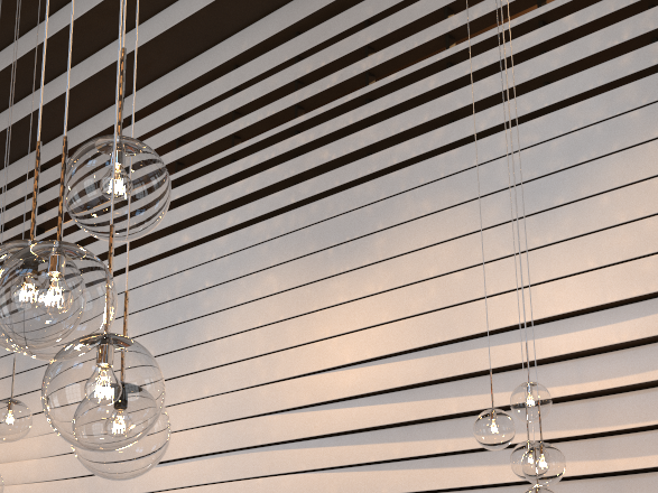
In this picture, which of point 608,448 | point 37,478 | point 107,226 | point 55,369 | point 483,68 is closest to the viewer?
point 55,369

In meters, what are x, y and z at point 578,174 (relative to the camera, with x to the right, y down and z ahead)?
(1.20, -0.34, 4.73)

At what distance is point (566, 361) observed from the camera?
4.66 m

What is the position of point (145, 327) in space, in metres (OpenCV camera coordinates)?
(-1.25, 0.56, 6.75)

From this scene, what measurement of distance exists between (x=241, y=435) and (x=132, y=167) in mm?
4502

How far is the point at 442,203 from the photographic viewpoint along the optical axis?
207 inches

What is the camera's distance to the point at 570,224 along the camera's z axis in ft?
15.4

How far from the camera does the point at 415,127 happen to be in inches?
219

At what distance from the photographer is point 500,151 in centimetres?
509

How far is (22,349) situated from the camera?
135 centimetres

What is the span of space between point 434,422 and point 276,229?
5.50ft

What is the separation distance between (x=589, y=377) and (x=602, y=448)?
360 mm

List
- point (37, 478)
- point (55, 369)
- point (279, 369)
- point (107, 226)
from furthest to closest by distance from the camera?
point (37, 478)
point (279, 369)
point (107, 226)
point (55, 369)

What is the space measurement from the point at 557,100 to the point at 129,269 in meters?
3.51

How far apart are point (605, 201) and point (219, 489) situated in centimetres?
287

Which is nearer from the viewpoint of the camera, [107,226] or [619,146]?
[107,226]

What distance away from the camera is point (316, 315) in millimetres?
5677

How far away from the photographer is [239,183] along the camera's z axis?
6454 mm

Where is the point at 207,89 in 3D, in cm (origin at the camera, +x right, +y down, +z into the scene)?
(-85, -110, 712)

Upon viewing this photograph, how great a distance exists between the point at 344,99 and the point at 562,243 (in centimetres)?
189

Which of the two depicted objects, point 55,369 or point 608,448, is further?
point 608,448

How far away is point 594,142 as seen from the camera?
4714mm

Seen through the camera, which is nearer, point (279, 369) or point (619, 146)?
point (619, 146)
